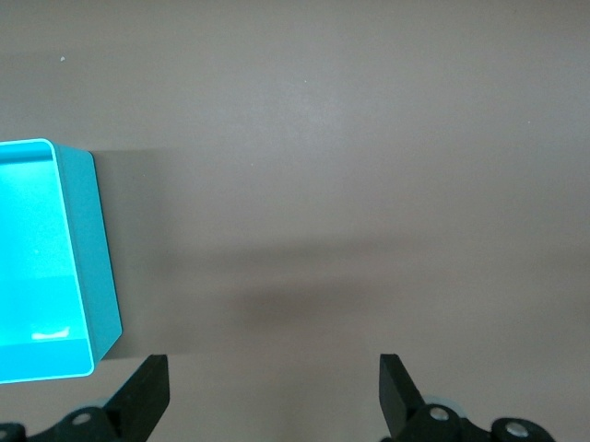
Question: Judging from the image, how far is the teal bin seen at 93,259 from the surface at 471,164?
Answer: 581 millimetres

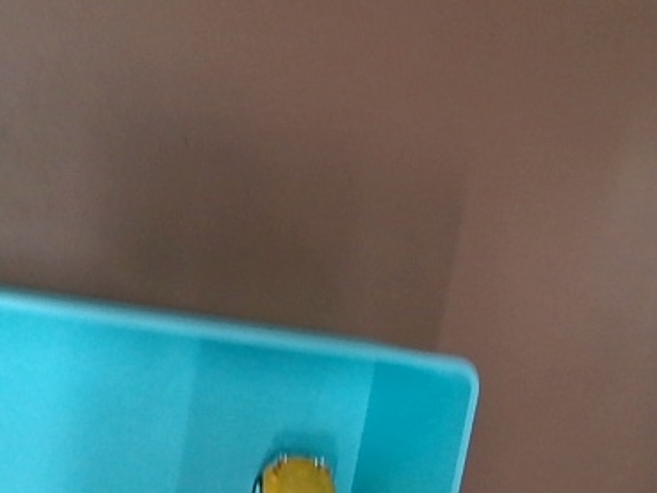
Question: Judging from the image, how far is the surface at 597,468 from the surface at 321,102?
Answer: 328 millimetres

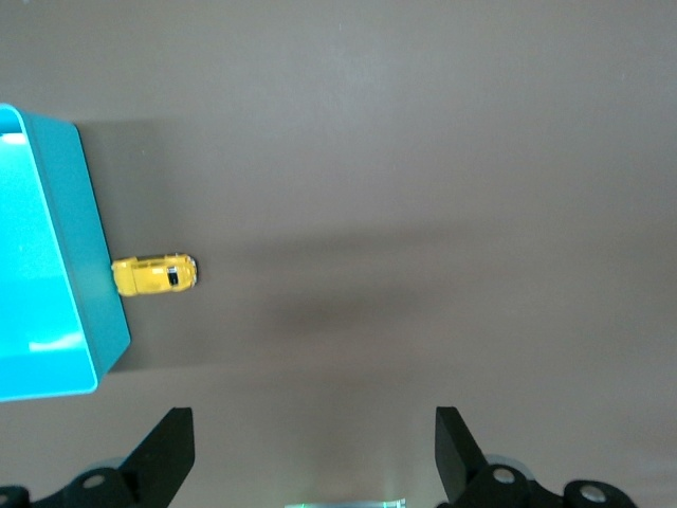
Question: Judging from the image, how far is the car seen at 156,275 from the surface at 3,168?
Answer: 232 millimetres

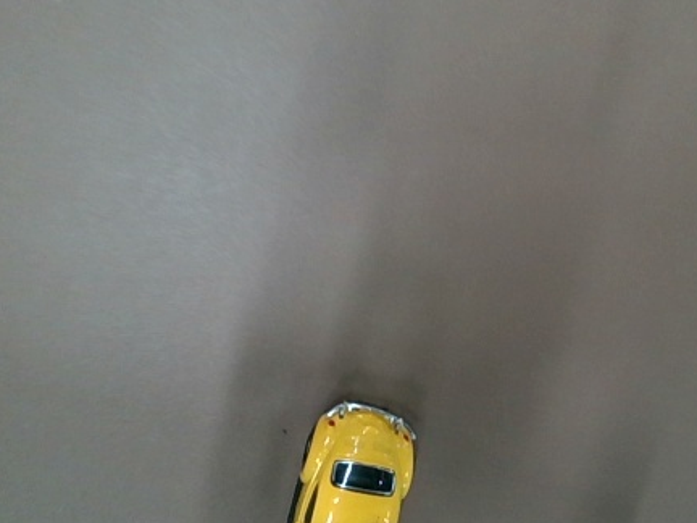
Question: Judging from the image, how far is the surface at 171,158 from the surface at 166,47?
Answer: 42 millimetres

